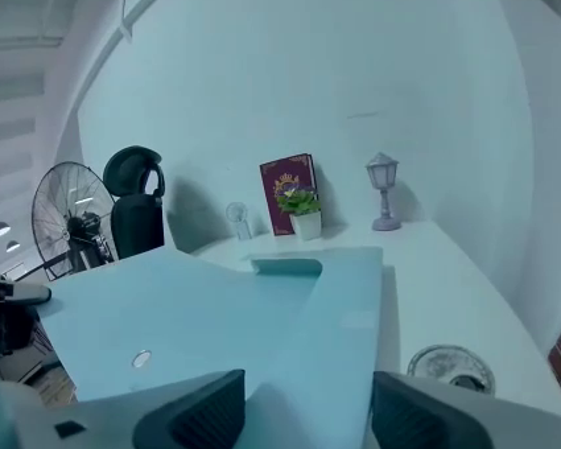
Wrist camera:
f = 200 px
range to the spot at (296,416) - 63 mm
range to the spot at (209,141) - 733 mm
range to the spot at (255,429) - 60 mm
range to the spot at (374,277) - 146 mm
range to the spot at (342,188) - 562 mm
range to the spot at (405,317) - 158 mm
